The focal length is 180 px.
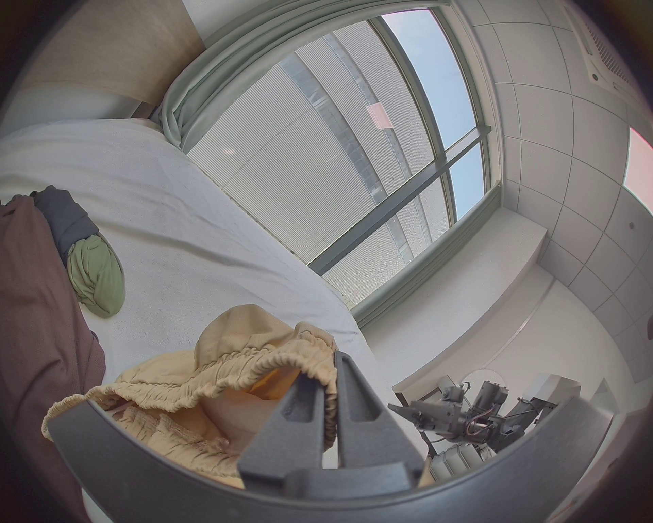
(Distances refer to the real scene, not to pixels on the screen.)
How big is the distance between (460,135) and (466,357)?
98.84 inches

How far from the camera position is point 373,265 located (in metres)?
1.708

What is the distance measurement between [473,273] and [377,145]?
1741mm

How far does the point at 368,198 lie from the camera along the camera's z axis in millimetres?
1422

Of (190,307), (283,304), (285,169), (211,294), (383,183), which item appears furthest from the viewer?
(383,183)

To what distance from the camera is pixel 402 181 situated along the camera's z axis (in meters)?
1.434

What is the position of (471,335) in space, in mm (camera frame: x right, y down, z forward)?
(1718, 881, 1597)

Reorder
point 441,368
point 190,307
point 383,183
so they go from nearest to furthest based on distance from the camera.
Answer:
point 190,307 < point 383,183 < point 441,368

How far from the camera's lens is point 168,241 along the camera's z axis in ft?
1.125

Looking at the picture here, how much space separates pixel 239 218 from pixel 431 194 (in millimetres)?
1685

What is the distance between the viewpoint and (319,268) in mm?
1504

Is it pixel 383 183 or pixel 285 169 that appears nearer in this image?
pixel 285 169

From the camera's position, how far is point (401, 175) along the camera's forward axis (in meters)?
1.397

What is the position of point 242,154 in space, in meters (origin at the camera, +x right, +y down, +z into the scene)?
(-0.522, -0.666, 0.925)

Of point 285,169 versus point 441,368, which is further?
point 441,368

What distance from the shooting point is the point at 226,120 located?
0.770 metres

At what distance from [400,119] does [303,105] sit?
0.790 metres

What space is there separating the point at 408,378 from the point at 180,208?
2.222 m

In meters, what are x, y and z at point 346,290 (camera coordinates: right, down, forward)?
(0.205, 0.296, 1.756)

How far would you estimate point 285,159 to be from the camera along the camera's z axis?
104.4cm

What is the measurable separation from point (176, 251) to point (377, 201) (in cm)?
147.6

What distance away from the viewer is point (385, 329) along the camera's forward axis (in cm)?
191.1
